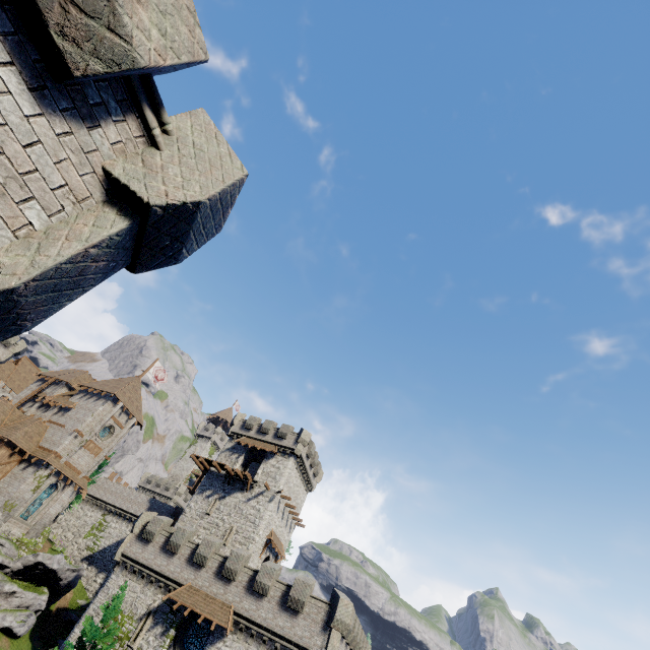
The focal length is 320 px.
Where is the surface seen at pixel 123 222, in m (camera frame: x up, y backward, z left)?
(1.13, -3.59, 2.23)

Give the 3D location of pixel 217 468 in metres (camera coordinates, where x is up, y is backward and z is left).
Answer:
(-17.42, -39.41, 12.99)

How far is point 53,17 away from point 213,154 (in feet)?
6.60

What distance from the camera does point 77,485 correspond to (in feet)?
123

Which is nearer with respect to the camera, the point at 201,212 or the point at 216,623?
the point at 201,212

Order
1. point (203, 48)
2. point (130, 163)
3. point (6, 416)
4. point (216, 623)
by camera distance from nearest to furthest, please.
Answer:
point (130, 163), point (203, 48), point (216, 623), point (6, 416)

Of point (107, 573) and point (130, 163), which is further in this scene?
point (107, 573)

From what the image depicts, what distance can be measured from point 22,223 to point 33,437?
46.4 meters

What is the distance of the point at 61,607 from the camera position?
1375 inches

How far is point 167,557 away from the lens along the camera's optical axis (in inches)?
1116

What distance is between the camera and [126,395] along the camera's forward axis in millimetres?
42719

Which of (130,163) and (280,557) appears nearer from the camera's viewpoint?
(130,163)

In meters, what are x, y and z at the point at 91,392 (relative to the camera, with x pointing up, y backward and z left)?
(-8.71, -41.91, 30.05)

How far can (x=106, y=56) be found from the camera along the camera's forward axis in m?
3.06

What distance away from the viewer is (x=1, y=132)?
108 inches

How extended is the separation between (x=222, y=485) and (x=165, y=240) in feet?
135

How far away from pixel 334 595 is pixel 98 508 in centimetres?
4097

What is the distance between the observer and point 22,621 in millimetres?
28453

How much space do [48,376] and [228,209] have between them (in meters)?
54.9

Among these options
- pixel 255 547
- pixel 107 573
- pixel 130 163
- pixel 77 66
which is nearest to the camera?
pixel 77 66

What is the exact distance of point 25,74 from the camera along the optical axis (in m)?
2.85

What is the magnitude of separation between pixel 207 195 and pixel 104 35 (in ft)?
5.38

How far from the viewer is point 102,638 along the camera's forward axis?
22062mm
